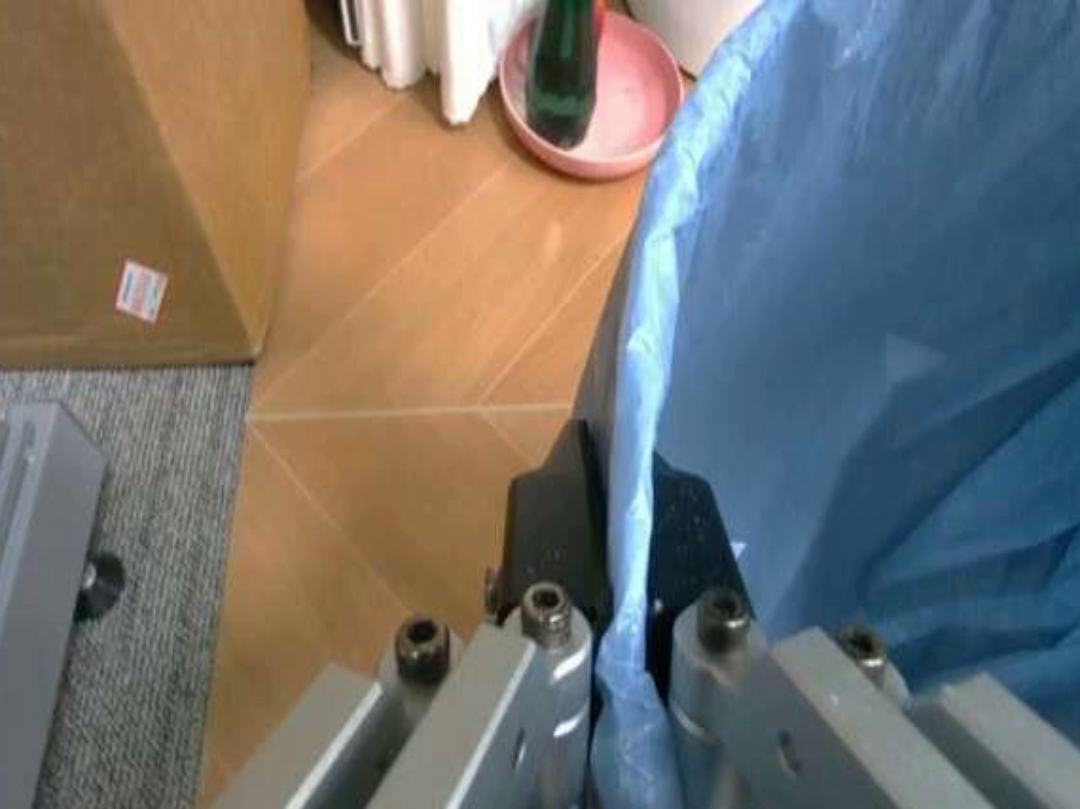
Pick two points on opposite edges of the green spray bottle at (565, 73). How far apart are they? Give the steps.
True size ~ 7.0 cm
Opposite edges: (530, 72), (596, 75)
Size in pixels = sqrt((596 - 530)**2 + (75 - 72)**2) = 66 px
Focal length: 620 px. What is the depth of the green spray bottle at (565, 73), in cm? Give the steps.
Depth = focal length * true size / size in pixels = 620 * 7.0 / 66 = 65.8 cm
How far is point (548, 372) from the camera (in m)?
0.573
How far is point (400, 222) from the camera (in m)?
0.627
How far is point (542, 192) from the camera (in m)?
0.660
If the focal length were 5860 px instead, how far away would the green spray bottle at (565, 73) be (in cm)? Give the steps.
Depth = focal length * true size / size in pixels = 5860 * 7.0 / 66 = 621.5 cm
